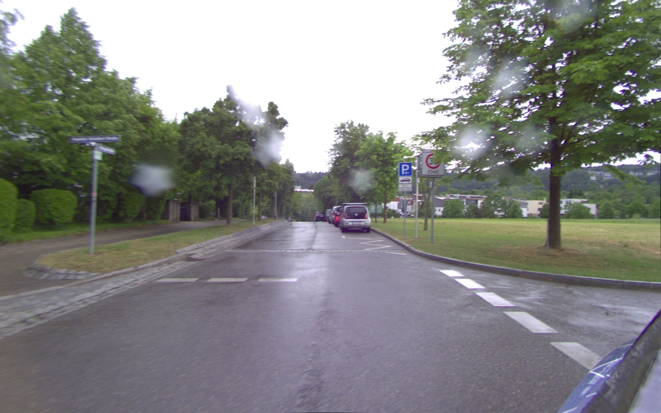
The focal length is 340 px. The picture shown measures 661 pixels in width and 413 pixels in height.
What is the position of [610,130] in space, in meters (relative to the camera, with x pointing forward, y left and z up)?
(7.05, -5.86, 1.43)

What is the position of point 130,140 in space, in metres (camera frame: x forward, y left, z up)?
(15.95, 9.14, 2.80)

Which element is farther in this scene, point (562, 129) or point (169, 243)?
point (169, 243)

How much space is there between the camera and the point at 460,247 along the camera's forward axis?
10220 millimetres

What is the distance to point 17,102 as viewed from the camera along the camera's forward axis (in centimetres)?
1098

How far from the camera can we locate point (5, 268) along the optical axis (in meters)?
7.24

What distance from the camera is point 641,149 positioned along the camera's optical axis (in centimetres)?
775

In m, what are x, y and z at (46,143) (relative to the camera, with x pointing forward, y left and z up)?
(12.78, 10.45, 2.13)

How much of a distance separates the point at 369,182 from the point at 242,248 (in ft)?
68.3

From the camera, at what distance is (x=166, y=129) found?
1745 centimetres

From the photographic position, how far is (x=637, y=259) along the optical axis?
7970 mm

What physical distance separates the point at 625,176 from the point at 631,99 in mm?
2450

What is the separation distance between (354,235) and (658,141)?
10.8 meters

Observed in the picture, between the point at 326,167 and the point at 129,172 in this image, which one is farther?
the point at 326,167

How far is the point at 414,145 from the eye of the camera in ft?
63.0

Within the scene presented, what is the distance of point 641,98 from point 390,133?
18656 millimetres

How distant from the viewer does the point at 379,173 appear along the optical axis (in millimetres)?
25135

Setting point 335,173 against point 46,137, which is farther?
point 335,173

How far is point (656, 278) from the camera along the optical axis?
6023 mm

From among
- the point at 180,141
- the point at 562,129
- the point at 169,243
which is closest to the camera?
the point at 562,129

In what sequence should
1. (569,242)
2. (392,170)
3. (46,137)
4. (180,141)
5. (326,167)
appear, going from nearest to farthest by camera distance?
(569,242), (46,137), (180,141), (392,170), (326,167)

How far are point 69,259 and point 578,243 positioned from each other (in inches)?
523

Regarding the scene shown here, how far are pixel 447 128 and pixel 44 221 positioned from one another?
600 inches
